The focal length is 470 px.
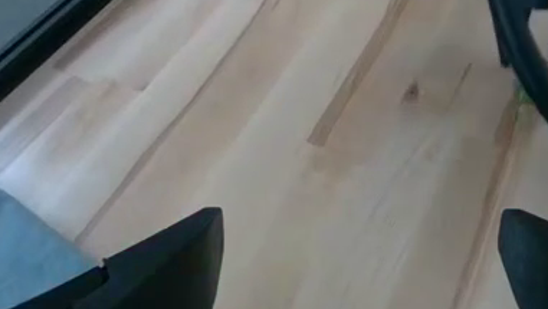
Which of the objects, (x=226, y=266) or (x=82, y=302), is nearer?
(x=82, y=302)

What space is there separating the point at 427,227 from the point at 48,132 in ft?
0.886

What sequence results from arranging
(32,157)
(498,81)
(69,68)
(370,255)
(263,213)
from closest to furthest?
(370,255) → (263,213) → (498,81) → (32,157) → (69,68)

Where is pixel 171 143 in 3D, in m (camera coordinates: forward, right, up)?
(0.325, -0.068, 0.008)

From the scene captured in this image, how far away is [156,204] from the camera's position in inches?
11.83

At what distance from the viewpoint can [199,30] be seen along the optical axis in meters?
0.384

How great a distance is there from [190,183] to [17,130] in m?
0.146

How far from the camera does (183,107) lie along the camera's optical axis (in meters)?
0.342

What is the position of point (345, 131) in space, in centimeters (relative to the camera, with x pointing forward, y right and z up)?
(30.7, 4.8, 1.5)

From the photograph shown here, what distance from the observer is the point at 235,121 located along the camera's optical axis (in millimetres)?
327

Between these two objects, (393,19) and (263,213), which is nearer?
(263,213)

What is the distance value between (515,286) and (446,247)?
6.52 inches

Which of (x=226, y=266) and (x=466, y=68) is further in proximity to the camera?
(x=466, y=68)

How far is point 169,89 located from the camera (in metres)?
0.353

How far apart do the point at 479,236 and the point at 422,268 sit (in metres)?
0.038

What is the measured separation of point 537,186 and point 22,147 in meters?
0.344

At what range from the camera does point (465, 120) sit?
296mm

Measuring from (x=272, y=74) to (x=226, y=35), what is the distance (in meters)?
0.061

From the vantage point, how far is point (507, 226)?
9.9 centimetres

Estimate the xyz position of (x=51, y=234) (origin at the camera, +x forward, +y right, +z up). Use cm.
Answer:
(29.0, -13.1, -4.8)

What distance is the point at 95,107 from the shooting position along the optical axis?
356mm

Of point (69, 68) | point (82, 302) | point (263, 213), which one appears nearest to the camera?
point (82, 302)

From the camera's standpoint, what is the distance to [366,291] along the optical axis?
0.247m
